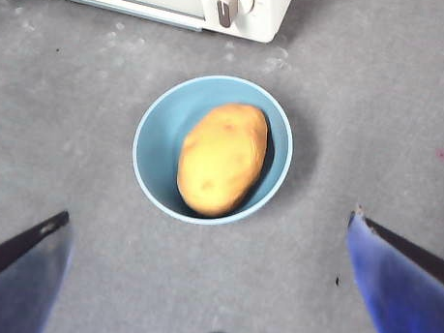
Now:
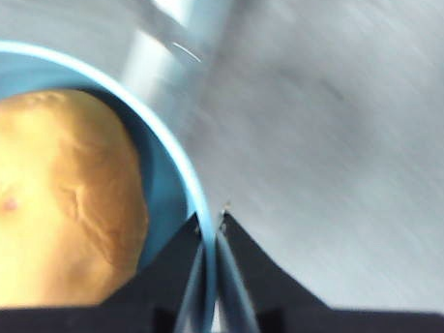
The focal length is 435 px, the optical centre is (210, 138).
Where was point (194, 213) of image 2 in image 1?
moved
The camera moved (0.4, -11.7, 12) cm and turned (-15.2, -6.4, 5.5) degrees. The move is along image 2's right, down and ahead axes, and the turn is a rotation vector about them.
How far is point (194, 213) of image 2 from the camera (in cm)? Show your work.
Match in image 1: it moved, so can't triangulate
Depth by eye ≈ 12.7 cm
